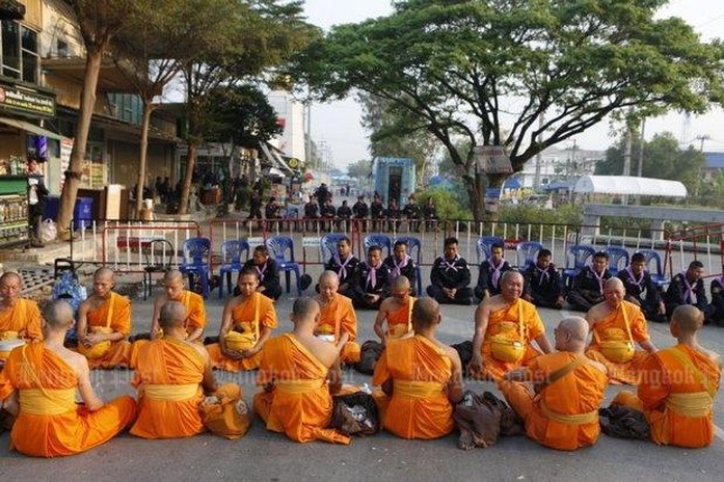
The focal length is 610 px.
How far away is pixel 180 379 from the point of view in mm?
4137

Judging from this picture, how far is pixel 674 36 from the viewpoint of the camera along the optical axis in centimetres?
1850

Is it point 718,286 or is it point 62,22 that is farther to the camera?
point 62,22

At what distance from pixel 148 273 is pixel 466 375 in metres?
5.75

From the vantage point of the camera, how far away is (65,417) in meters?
3.95

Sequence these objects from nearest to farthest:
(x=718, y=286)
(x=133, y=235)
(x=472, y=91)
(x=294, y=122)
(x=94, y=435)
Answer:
(x=94, y=435) → (x=718, y=286) → (x=133, y=235) → (x=472, y=91) → (x=294, y=122)

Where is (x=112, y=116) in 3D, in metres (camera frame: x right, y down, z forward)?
(-8.63, -4.30, 20.96)

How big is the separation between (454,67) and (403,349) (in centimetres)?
1599

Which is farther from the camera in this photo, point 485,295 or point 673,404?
point 485,295

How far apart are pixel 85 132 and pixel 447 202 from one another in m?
16.8

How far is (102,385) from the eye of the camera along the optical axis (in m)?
5.50

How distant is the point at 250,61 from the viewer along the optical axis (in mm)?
18930

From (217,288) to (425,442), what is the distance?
6.34 meters

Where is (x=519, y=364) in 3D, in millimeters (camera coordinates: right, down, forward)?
(1480, 1154, 5674)

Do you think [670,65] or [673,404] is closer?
[673,404]

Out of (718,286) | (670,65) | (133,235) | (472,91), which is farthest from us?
(472,91)

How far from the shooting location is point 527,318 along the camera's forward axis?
5.62 metres

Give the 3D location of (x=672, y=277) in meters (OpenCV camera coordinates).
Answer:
(4.83, 0.57, 9.40)

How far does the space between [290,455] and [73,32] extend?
713 inches

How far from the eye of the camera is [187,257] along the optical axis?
31.5 feet

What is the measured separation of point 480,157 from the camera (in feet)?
65.8

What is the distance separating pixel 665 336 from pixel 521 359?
3.51 m

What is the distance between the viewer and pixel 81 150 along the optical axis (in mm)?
12335
